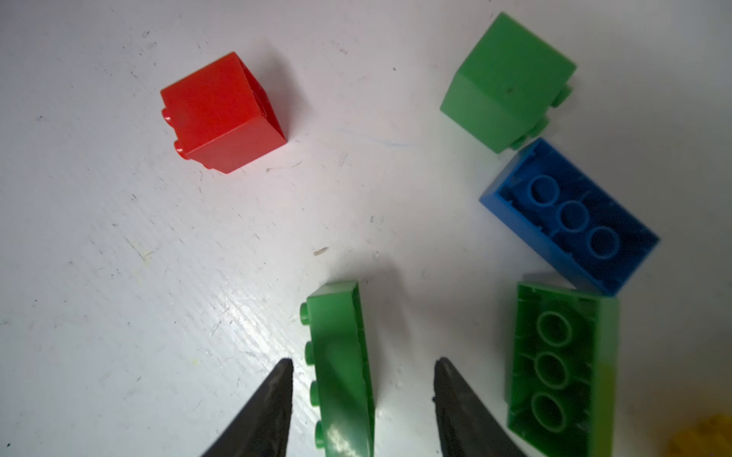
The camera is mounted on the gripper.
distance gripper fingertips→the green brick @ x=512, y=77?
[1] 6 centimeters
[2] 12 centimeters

2

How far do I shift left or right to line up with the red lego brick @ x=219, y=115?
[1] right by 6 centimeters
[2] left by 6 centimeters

2

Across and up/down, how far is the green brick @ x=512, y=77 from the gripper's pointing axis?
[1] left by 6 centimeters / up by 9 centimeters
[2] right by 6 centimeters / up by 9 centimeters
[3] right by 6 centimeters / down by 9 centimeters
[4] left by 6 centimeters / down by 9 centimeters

2

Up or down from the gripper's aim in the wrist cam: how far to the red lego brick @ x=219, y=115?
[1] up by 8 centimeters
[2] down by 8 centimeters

1

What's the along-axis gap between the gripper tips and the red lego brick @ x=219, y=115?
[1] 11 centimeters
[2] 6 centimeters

2

